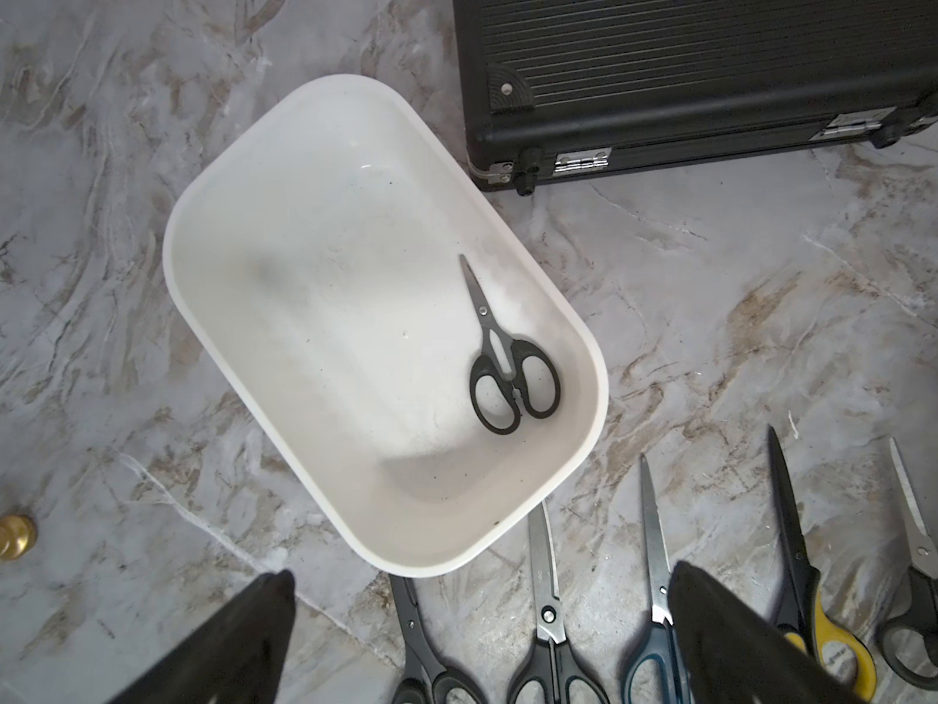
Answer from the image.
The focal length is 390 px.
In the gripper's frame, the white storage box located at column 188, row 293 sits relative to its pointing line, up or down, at 21 millimetres up.
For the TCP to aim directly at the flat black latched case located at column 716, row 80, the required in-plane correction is 125 millimetres to the right and 118 millimetres up.
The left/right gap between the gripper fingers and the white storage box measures 163 millimetres to the left.
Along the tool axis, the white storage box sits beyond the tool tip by 149 millimetres.
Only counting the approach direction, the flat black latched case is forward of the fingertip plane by 188 millimetres.
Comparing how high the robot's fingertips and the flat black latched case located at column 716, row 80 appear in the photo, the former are lower.
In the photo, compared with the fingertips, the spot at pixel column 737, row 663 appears lower.
